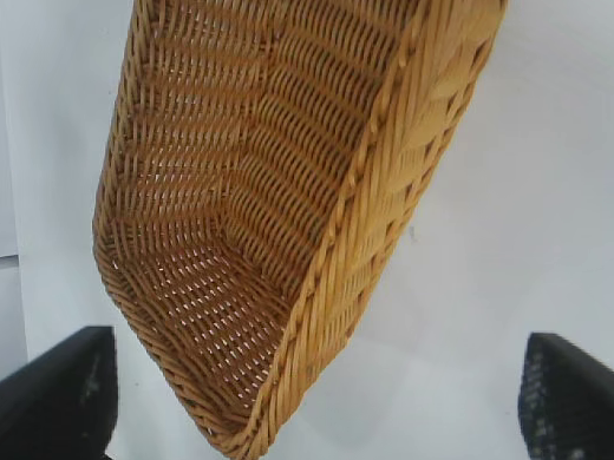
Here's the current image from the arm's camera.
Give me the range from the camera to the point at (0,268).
72.6 centimetres
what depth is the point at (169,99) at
33.0 centimetres
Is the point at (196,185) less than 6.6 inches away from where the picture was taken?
nope
